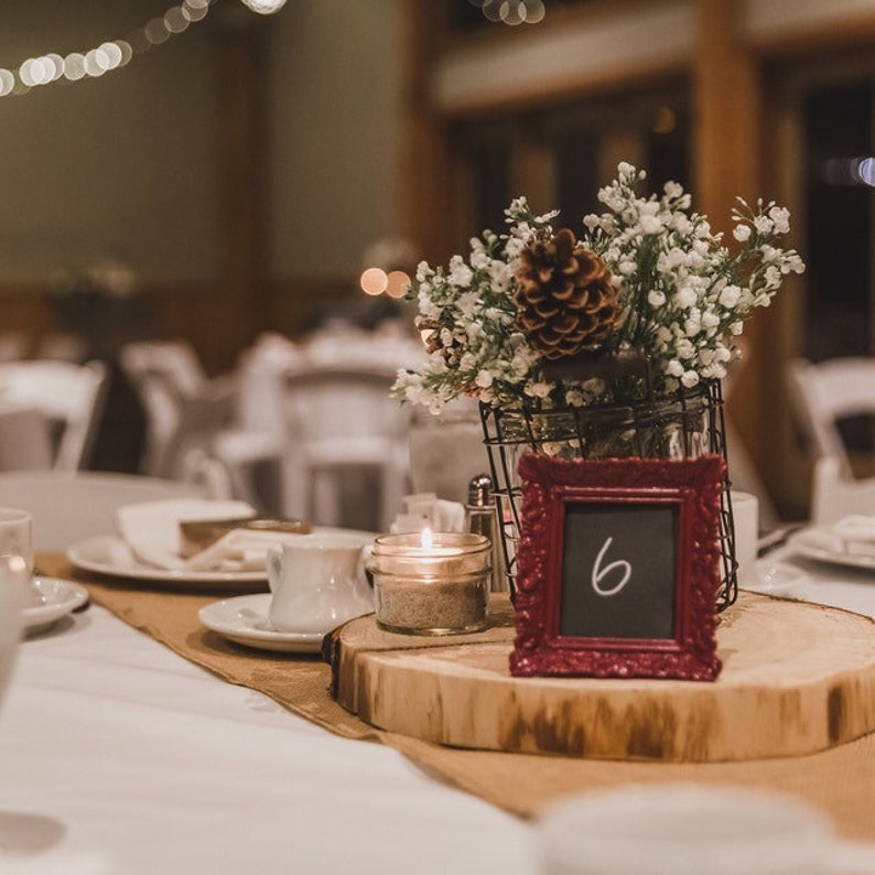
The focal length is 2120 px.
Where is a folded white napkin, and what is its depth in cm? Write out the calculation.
Location: (165, 536)
Opposite edges: (119, 525), (293, 536)
Span in pixels = sqrt((293 - 119)**2 + (536 - 525)**2) = 174 px
Physical span ~ 14.8 cm
Distance from the camera = focal length * physical span / span in pixels = 2120 * 14.8 / 174 = 180.3 cm
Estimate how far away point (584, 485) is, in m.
1.27
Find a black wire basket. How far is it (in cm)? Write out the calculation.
Location: (608, 440)
Opposite edges: (487, 449), (725, 457)
Span in pixels = sqrt((725 - 487)**2 + (457 - 449)**2) = 238 px
Physical span ~ 14.9 cm
Distance from the camera = focal length * physical span / span in pixels = 2120 * 14.9 / 238 = 132.7 cm
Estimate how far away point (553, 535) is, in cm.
126.9
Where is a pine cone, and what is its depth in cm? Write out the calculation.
Location: (564, 296)
Opposite edges: (553, 237), (574, 354)
Span in pixels = sqrt((574 - 553)**2 + (354 - 237)**2) = 119 px
Physical span ~ 7.0 cm
Distance from the camera = focal length * physical span / span in pixels = 2120 * 7.0 / 119 = 124.7 cm
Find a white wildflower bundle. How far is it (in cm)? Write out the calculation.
Location: (648, 282)
Opposite edges: (400, 371), (790, 249)
Span in pixels = sqrt((790 - 400)**2 + (371 - 249)**2) = 409 px
Physical span ~ 25.4 cm
Distance from the camera = focal length * physical span / span in pixels = 2120 * 25.4 / 409 = 131.7 cm
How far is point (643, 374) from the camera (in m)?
1.29
